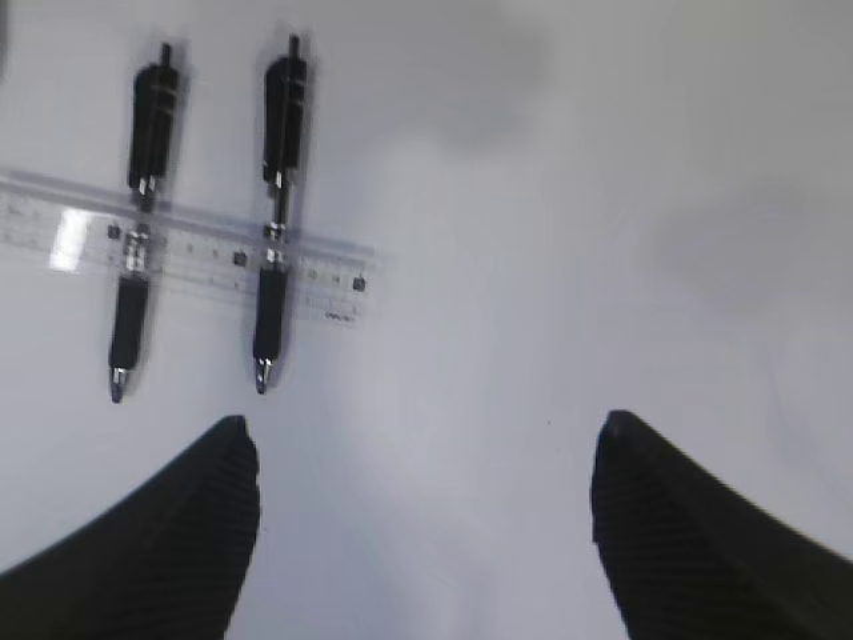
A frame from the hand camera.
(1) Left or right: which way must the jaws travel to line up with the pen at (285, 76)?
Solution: left
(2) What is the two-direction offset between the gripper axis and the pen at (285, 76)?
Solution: left by 5.1 cm and up by 4.4 cm
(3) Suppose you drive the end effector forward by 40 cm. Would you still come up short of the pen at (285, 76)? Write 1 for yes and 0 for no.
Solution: 0
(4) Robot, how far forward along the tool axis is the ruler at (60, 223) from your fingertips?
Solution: approximately 16.5 cm
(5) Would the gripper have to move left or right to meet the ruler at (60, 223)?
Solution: left
